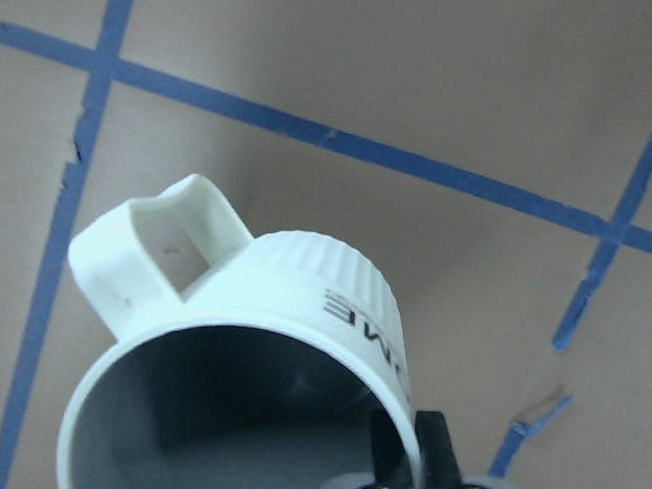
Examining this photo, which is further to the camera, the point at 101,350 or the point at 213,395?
the point at 101,350

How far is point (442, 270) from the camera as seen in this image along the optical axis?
0.28m

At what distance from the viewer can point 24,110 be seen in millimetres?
262

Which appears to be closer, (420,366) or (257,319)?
(257,319)

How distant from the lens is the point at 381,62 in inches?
9.93

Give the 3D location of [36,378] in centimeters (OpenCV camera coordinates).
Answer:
(-13.7, 6.3, 29.7)

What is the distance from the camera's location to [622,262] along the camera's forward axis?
27.3 cm

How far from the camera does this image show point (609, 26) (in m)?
0.24

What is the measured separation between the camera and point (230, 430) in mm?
216

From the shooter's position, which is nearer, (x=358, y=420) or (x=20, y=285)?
(x=358, y=420)

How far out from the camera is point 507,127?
0.26 m

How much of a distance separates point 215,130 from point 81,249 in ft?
0.39

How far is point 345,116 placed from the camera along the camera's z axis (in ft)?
0.85

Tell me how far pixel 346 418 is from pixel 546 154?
0.464 feet

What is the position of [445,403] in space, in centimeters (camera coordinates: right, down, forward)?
(5.8, 7.7, 29.4)

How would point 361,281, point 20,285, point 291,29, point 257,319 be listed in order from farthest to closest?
point 20,285
point 291,29
point 361,281
point 257,319

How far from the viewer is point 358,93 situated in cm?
25.6

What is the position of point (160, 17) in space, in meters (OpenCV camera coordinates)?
(-0.067, -0.093, 0.250)

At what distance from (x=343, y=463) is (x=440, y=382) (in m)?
0.10

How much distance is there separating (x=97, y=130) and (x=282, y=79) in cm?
8.2

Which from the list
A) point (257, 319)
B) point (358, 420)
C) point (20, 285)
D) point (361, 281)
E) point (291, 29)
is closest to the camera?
point (257, 319)

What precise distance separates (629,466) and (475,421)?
85 mm

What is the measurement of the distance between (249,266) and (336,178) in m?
0.10
